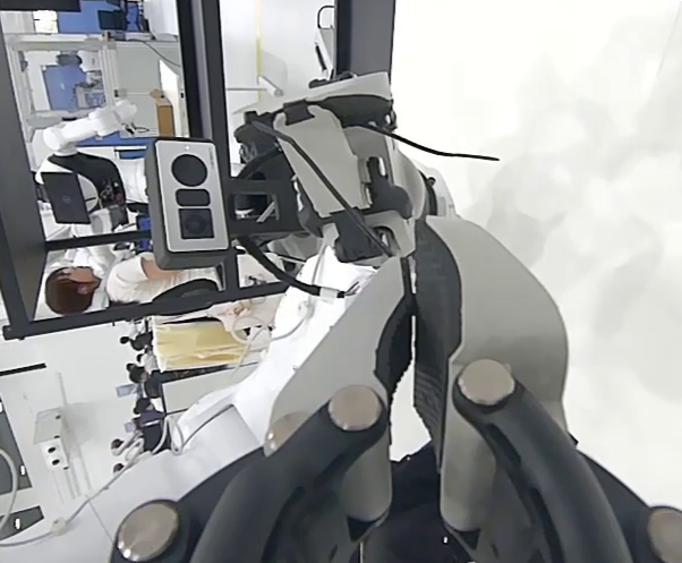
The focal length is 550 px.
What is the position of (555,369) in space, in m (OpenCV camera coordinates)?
(0.035, 0.016, 0.090)

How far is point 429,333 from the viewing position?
107 mm

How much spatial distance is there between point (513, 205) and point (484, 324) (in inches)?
14.25

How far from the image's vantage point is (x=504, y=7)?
0.392 meters

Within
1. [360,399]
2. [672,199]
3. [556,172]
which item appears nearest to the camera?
[360,399]

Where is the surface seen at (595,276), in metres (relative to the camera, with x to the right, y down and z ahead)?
(0.173, 0.003, 0.361)

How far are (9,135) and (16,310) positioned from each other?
28.0 centimetres

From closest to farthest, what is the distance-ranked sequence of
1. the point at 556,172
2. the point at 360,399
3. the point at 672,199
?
the point at 360,399, the point at 672,199, the point at 556,172

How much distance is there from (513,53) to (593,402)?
26.9 cm

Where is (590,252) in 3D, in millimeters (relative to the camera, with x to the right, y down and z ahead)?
(170, -14, 361)

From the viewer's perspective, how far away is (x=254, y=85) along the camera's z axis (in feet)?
11.936

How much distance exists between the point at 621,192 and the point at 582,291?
8.3cm

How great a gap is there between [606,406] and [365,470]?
350mm

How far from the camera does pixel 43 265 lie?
110.5cm

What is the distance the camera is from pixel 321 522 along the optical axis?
0.262 ft

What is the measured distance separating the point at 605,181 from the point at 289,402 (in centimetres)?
31.1

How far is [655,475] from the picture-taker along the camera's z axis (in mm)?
343

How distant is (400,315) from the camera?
10.6 centimetres

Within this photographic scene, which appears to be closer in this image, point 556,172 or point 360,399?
point 360,399

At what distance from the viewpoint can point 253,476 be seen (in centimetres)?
7.8

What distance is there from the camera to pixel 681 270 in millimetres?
294
